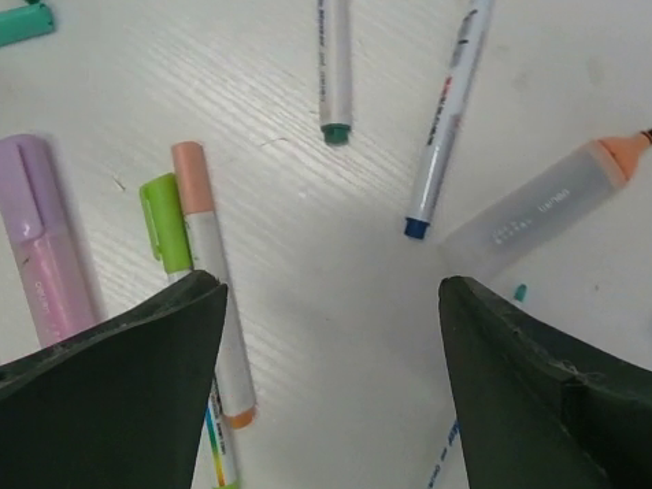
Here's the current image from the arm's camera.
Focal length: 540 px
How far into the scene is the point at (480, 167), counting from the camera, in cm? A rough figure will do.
Looks like 23 centimeters.
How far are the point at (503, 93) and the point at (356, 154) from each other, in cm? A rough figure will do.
About 7 centimeters apart.
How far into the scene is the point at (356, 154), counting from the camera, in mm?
Somewhere near 229 millimeters.
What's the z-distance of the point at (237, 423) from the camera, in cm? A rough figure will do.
Approximately 23 centimeters.
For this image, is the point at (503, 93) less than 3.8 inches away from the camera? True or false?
false
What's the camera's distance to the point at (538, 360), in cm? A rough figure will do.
Around 8 centimeters.
